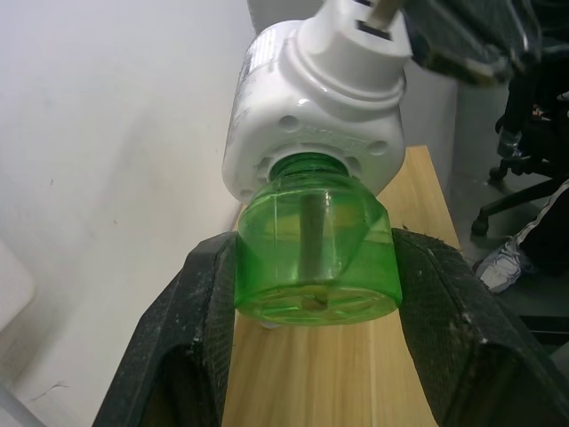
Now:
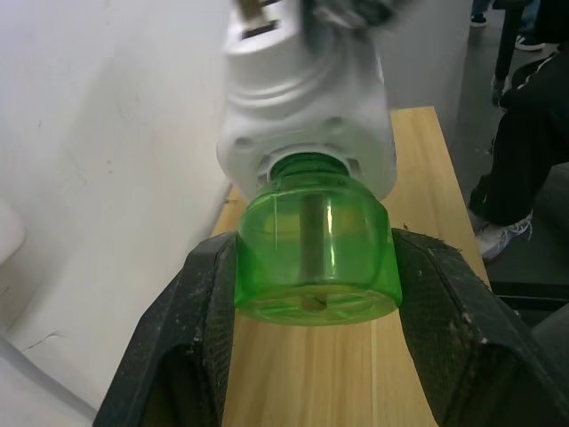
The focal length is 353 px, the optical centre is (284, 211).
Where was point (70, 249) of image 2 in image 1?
[76, 299]
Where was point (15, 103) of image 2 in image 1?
[30, 165]
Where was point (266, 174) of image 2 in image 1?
moved
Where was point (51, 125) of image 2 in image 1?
[61, 183]
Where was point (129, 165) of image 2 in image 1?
[133, 214]
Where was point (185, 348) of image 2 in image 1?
on the gripper
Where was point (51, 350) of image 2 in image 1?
[53, 401]
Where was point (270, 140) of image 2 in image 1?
moved
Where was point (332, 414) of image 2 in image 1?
out of view
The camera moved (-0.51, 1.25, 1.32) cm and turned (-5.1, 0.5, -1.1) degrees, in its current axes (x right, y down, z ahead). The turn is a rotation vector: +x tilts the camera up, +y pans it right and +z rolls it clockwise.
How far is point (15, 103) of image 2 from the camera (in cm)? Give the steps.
In image 1: (30, 165)
Lens distortion: small
With the camera's turn undone = (30, 165) rotated by (5.1, -0.5, 1.1) degrees = (22, 127)
Disparity in y = 127 - 103 = 24 px
Pixels from centre = 127 - 211 = -84 px
Depth = (focal length * move down - pixels from centre * move ahead) / disparity = (353 * 1.25 - (-84) * 1.32) / 24 = (441.25 - (-110.88)) / 24 = 552.13 / 24 = 23.0 cm
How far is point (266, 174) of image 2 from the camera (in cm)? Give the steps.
In image 1: it moved, so can't triangulate
Depth by eye ≈ 10.6 cm
